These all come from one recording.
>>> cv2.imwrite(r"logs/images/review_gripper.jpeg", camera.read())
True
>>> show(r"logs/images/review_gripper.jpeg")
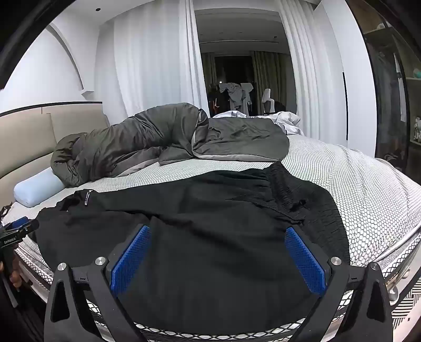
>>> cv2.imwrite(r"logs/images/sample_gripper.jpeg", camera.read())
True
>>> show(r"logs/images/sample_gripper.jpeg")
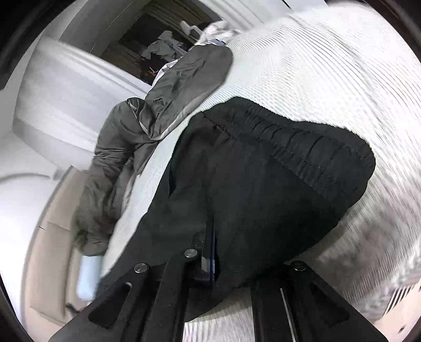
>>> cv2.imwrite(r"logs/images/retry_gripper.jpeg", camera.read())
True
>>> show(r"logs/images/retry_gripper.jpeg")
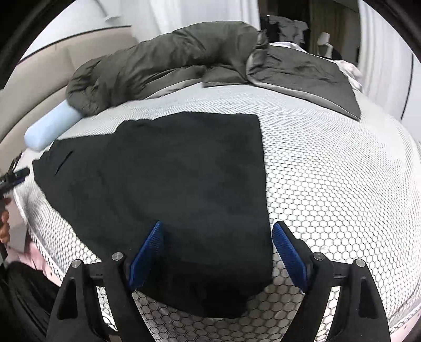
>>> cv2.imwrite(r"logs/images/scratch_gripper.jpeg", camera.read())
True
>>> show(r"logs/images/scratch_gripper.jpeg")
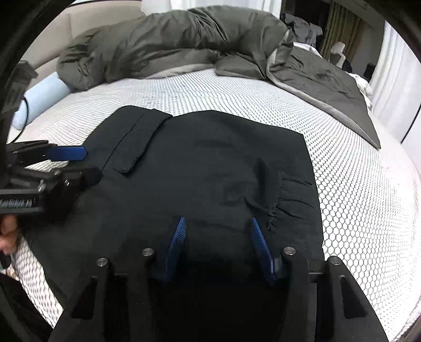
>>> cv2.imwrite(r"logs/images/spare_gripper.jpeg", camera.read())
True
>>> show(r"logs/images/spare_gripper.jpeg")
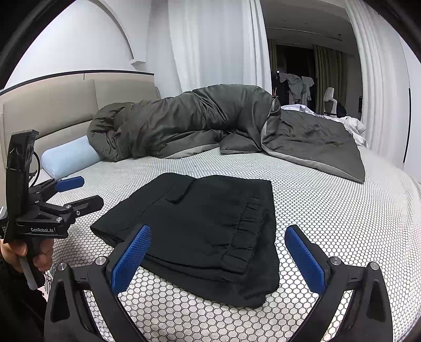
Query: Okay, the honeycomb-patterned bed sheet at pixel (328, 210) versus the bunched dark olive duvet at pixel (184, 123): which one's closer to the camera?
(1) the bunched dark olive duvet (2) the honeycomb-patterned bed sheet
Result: 2
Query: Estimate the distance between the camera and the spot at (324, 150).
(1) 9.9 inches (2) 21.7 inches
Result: 2
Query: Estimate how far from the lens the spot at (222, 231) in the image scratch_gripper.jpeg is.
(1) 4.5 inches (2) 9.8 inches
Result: 1
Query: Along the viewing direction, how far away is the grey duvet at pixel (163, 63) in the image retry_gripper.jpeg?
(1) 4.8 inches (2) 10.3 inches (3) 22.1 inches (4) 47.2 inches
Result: 3
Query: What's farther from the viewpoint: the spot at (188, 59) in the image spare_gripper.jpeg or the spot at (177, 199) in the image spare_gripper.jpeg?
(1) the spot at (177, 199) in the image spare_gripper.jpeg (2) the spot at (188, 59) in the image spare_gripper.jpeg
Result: 2
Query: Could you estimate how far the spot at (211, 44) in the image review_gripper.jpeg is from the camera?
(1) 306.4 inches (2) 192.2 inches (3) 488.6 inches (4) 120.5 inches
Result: 4
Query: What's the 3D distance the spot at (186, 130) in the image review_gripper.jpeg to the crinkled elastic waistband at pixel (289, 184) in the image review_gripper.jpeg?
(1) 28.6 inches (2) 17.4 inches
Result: 1
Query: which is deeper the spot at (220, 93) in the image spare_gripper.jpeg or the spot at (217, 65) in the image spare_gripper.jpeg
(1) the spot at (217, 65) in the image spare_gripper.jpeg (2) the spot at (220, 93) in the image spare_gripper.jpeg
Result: 1
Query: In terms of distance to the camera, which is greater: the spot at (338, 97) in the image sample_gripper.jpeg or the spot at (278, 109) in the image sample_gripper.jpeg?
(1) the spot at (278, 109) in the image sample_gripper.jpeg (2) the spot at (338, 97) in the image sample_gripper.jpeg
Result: 1
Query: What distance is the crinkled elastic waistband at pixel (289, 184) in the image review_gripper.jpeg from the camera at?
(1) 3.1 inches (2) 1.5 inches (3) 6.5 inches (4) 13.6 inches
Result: 4
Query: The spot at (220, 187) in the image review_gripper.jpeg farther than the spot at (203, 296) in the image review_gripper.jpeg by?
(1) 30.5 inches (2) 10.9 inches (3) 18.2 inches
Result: 2
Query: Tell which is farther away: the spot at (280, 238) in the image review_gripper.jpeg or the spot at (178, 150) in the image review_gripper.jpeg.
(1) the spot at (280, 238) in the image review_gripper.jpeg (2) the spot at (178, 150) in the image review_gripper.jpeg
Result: 2
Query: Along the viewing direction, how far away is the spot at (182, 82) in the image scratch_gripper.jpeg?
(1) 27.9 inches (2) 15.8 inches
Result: 2
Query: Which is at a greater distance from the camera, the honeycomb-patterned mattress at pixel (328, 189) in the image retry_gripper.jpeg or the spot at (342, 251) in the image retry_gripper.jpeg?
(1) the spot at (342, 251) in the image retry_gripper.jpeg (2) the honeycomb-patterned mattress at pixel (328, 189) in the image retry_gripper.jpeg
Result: 2
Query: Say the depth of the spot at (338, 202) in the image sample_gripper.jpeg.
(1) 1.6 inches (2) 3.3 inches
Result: 2
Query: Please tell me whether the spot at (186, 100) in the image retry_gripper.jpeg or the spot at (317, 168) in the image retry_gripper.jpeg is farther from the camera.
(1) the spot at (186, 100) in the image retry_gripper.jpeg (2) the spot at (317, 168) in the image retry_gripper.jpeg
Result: 1
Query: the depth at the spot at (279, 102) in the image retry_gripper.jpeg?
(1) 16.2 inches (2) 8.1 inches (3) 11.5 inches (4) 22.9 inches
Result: 1
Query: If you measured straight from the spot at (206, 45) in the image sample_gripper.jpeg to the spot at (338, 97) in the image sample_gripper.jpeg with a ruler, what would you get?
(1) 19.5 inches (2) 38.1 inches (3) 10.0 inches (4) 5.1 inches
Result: 2
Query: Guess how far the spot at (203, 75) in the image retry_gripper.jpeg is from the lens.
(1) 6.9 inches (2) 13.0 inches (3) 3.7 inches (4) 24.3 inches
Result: 4
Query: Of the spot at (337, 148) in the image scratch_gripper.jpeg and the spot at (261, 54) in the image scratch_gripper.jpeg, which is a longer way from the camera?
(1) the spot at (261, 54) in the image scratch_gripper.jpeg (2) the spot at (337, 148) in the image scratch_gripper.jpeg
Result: 1
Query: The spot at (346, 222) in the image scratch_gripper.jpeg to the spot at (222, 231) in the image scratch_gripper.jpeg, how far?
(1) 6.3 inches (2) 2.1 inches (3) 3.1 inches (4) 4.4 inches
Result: 1
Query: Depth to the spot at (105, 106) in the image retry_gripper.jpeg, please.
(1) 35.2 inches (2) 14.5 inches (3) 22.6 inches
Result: 3
